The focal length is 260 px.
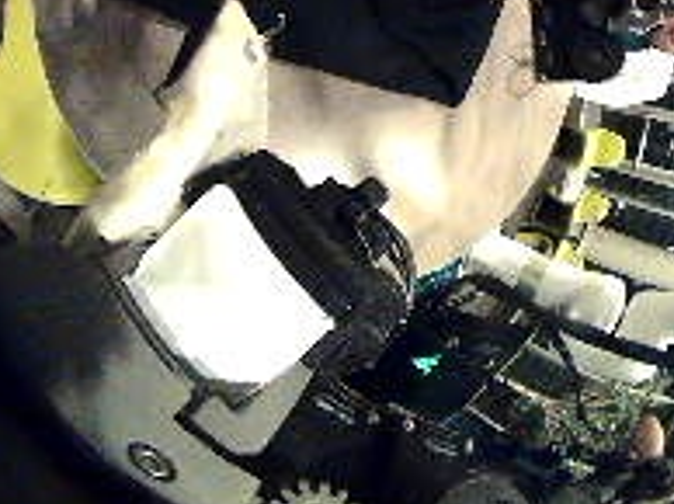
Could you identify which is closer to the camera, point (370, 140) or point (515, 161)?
point (370, 140)

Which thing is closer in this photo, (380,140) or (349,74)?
(349,74)

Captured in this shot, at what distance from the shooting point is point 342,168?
0.673ft

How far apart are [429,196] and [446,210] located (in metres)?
0.05

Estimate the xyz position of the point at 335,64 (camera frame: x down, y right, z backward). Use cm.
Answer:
(-11.7, -0.7, -14.3)

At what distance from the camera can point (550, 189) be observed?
2606 mm

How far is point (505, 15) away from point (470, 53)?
0.339ft

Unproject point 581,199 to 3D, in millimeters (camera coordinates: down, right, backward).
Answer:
(-260, 2848, -2349)

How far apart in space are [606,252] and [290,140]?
14.129 feet

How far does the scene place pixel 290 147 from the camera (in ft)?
0.58

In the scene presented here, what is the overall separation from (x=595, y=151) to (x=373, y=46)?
3488 millimetres

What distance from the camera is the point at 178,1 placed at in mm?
87

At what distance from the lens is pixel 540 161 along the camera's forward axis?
0.42 meters

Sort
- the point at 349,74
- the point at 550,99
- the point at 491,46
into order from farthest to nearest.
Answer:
the point at 550,99, the point at 491,46, the point at 349,74

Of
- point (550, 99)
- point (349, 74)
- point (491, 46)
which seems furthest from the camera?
point (550, 99)

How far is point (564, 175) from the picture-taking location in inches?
108.23

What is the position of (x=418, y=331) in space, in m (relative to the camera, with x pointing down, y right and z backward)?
(0.142, 0.125, -0.462)

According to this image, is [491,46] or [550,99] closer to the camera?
[491,46]

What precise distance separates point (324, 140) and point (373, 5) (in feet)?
0.35

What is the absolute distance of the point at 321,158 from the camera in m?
0.19

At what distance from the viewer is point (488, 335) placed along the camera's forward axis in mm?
494

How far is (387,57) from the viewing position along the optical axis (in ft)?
0.50

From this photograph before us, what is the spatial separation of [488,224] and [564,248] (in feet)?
11.21
